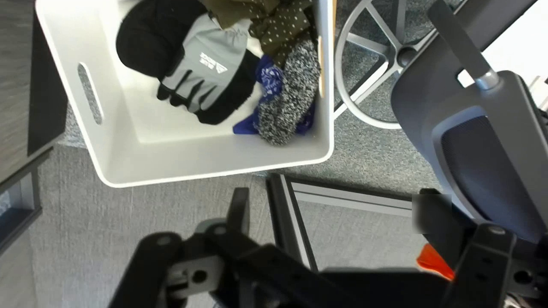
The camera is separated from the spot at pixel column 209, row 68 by 544 mm.
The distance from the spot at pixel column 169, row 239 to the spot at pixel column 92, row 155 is 462 mm.
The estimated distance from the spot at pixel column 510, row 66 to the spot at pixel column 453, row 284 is 659 mm.
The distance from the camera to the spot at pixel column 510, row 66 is 577 mm.
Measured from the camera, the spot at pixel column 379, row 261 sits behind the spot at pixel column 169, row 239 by 1708 mm.
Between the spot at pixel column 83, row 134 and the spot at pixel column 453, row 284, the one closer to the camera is the spot at pixel column 453, row 284.
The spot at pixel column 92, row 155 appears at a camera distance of 494 mm.
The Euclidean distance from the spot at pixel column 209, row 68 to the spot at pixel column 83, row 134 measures 224 mm.
